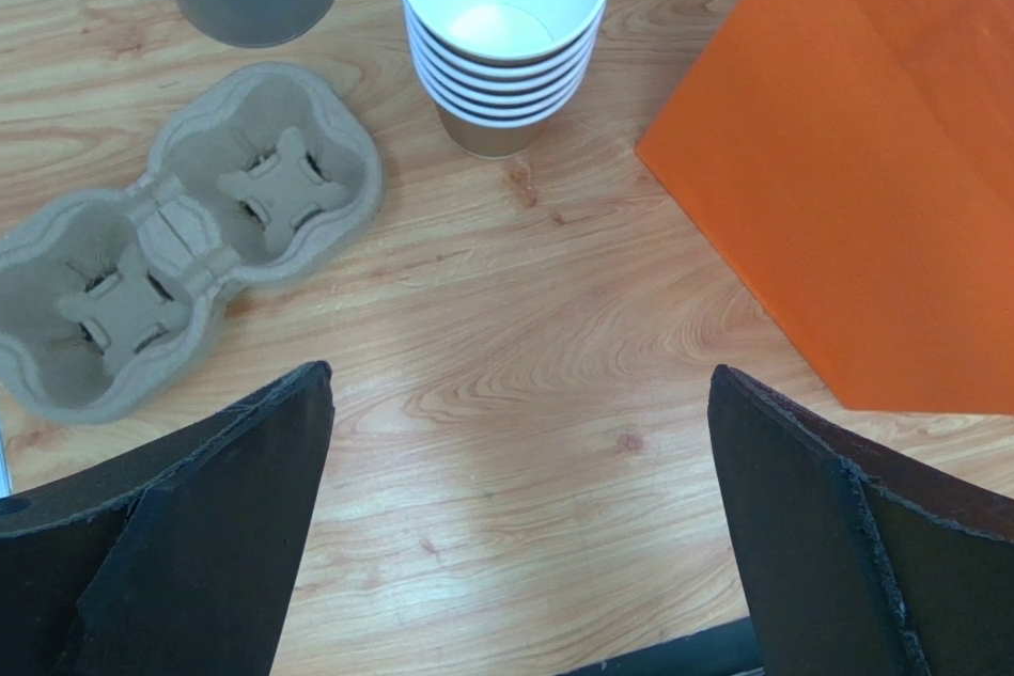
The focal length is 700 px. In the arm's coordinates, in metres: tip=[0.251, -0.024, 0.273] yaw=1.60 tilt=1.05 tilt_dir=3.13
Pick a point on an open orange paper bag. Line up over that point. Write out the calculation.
Open orange paper bag: at (954, 181)
Going straight down, the gripper lands at: (492, 405)
Gap right in the image ≈ 0.151 m
Gap up in the image ≈ 0.073 m
Image right, in the arm's axes = (cos(yaw), sin(yaw)) = (cos(1.60), sin(1.60)) = (-0.029, 1.000)
Image up, in the arm's axes = (-sin(yaw), cos(yaw)) = (-1.000, -0.029)
Move = gap right × image right + gap up × image up = 0.151 × (-0.029, 1.000) + 0.073 × (-1.000, -0.029) = (-0.077, 0.149) m
Goal = tip + move = (0.251, -0.024) + (-0.077, 0.149) = (0.174, 0.125) m
Distance to move = √((-0.077)² + 0.149²) = 0.168 m
Lined up before the move (within 0.02 m)? 0.168 ≥ 0.02, so no
